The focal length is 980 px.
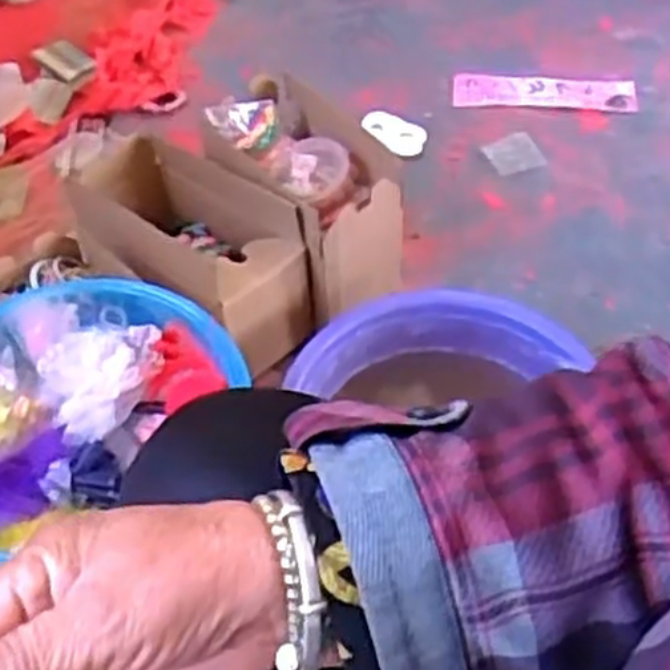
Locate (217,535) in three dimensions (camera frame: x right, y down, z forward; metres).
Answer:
(-0.037, 0.064, 0.317)

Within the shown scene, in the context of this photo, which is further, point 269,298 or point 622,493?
point 269,298

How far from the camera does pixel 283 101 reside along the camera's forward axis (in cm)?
99.1

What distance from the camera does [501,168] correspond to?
118.2cm

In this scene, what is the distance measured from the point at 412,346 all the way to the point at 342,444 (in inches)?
23.60

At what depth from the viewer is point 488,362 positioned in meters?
0.96

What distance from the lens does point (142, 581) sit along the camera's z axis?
0.31 meters

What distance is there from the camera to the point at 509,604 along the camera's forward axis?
32.9 cm

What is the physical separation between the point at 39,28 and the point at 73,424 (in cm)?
95.4

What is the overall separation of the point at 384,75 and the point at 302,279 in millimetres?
478

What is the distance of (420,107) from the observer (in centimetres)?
126.0

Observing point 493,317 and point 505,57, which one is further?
point 505,57

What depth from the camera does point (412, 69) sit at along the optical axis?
1.30 meters

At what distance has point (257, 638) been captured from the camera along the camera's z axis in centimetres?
32.7

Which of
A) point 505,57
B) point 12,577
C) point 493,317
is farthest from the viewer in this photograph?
point 505,57

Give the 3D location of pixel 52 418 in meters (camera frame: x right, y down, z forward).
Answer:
(-0.201, 0.059, 0.708)

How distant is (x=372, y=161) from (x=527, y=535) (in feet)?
2.44

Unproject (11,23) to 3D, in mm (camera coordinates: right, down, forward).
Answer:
(-467, -452, 1416)

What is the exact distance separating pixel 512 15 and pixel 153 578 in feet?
4.15

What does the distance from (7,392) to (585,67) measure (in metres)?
0.93

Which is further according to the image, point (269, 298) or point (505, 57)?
point (505, 57)

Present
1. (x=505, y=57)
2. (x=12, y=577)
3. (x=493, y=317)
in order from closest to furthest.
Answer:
(x=12, y=577) → (x=493, y=317) → (x=505, y=57)

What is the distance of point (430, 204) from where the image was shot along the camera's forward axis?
1131 millimetres
